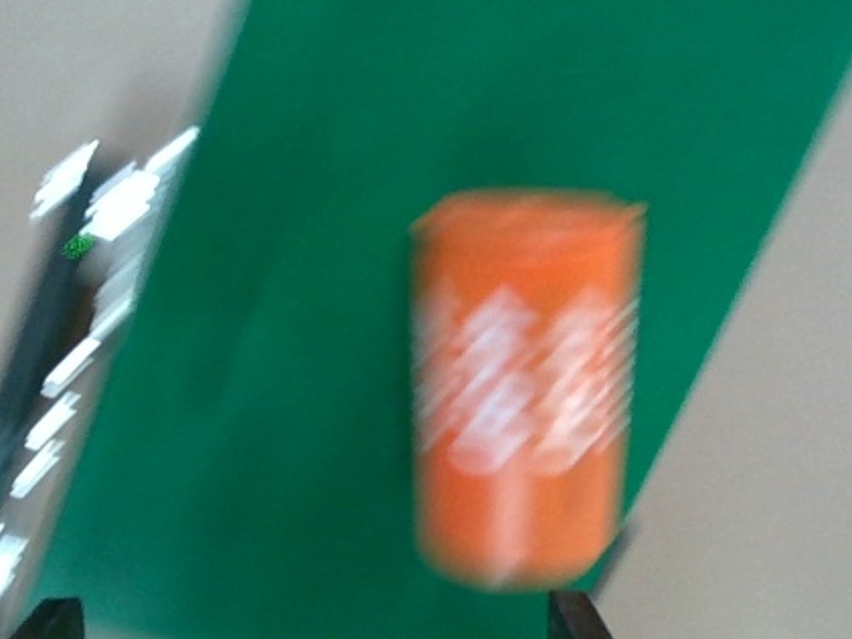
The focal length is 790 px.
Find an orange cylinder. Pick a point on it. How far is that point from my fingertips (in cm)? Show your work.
Where the fingertips would meet: pixel (321, 612), depth ≈ 16.4 cm
Orange cylinder: pixel (523, 276), depth ≈ 15.9 cm
Ahead = object depth − fingertip depth = 15.9 − 16.4 = -0.5 cm
Right of the fingertips ≈ 4.1 cm
Down from the fingertips ≈ -7.0 cm
Straight-line distance = √(ahead² + right² + down²) = √((-0.5)² + 4.1² + (-7.0)²) = 8.1 cm
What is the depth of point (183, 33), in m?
0.233
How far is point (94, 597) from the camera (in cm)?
20.1
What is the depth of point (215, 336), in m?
0.187
